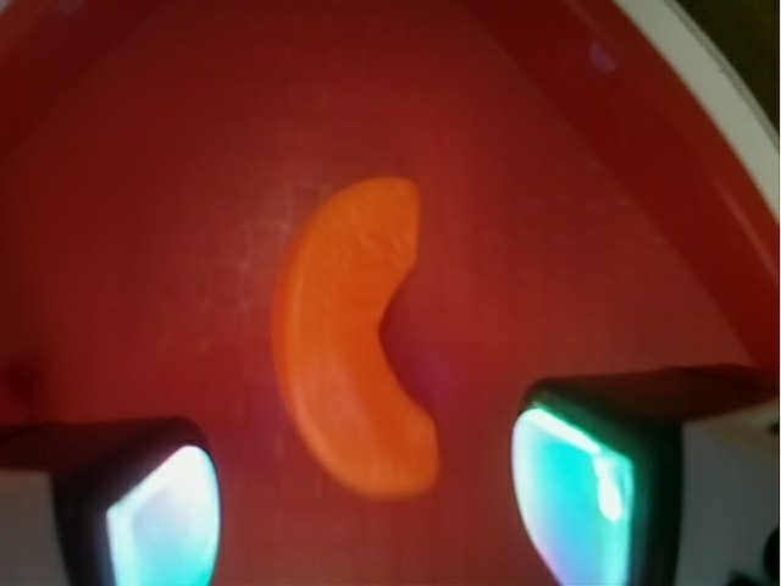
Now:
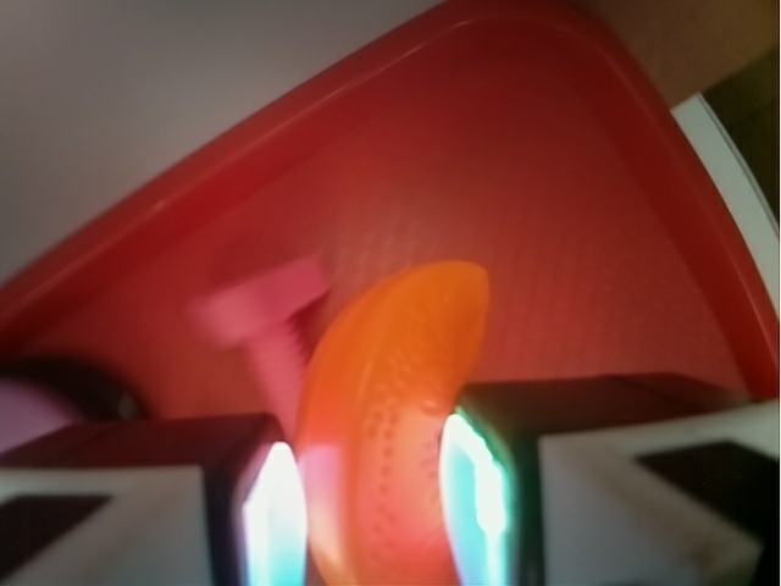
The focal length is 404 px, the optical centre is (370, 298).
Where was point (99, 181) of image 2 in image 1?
out of view
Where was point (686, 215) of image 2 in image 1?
[628, 154]
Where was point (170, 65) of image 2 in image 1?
out of view
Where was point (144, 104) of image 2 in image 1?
out of view
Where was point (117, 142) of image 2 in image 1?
out of view
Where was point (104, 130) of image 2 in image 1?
out of view
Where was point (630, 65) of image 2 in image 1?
out of view
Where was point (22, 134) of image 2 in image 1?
out of view
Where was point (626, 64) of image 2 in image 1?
out of view
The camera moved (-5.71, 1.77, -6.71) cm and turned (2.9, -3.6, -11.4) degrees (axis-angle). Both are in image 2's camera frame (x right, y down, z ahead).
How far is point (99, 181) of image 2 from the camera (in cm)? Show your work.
Same point in image 1: out of view, so can't triangulate
Depth by eye ≈ 13.8 cm
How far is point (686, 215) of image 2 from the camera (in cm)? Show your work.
Same point in image 1: (628, 154)
Lens distortion: too large to triangulate
Depth by eye ≈ 15.0 cm
